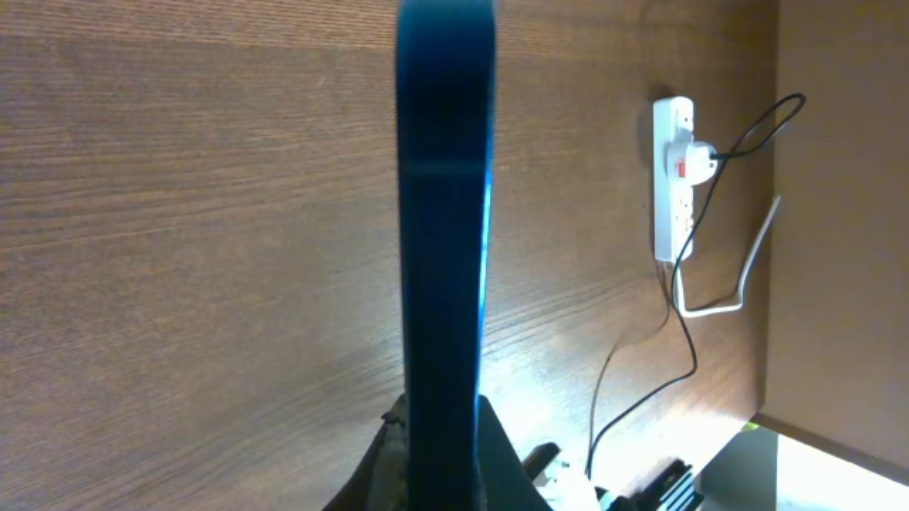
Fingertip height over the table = 0.250 meters
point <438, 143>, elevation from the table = 0.282 meters
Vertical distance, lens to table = 0.322 meters
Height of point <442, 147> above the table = 0.283 meters
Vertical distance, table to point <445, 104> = 0.283 meters
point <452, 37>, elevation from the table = 0.284 meters
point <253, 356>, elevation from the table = 0.000 meters
